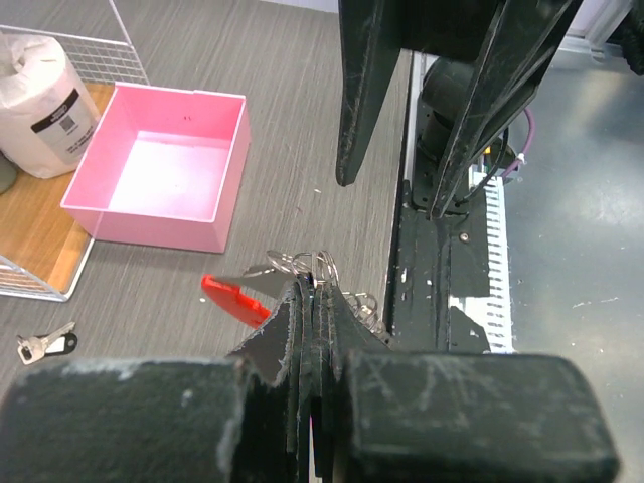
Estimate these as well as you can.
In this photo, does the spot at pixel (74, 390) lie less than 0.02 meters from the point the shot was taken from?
no

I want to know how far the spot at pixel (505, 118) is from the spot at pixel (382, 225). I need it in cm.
30.0 centimeters or so.

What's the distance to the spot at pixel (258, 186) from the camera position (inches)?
Approximately 19.0 inches.

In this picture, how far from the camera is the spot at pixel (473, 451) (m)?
Estimated at 0.030 meters.

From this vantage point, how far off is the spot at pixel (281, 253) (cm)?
Roughly 44.0 centimeters.

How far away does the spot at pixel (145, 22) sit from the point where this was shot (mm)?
The camera is 608 millimeters from the spot at pixel (145, 22).

